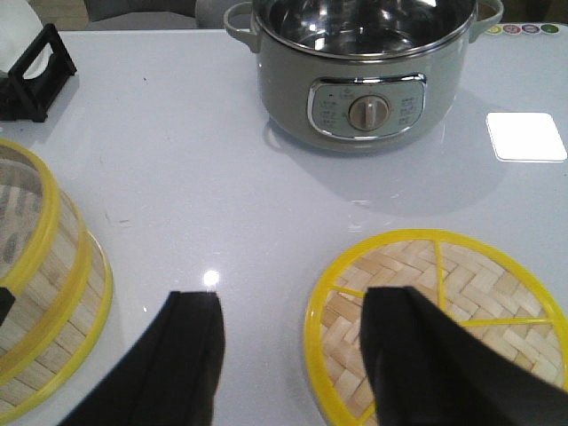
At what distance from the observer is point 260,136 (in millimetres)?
563

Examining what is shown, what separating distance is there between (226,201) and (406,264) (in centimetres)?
21.0

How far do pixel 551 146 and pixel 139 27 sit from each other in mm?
1195

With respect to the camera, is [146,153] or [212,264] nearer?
[212,264]

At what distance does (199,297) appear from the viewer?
0.326 feet

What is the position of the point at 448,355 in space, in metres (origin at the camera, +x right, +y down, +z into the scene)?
(0.029, 0.027, 0.077)

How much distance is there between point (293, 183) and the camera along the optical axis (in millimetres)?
509

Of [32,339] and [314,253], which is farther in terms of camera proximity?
[314,253]

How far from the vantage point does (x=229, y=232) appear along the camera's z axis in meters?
0.468

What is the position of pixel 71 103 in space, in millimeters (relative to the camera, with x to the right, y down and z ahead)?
(-299, -142, 628)

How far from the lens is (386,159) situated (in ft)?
1.718

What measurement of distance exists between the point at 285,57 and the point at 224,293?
24.3 centimetres

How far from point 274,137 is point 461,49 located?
0.766 feet

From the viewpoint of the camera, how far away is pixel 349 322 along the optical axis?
1.210ft

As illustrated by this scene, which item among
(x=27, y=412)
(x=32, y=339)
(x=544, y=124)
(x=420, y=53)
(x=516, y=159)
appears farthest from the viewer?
(x=544, y=124)

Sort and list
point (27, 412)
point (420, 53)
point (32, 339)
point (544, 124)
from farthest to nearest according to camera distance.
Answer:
point (544, 124) → point (420, 53) → point (27, 412) → point (32, 339)

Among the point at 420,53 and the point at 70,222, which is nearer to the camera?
the point at 70,222

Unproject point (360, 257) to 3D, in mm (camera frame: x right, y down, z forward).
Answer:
(75, 52, 414)

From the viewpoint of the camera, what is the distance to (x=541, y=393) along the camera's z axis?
0.066 m

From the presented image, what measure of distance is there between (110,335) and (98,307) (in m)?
0.028

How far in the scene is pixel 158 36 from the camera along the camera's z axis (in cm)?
73.0

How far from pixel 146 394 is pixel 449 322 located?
58 mm

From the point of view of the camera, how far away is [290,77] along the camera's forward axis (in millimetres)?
456
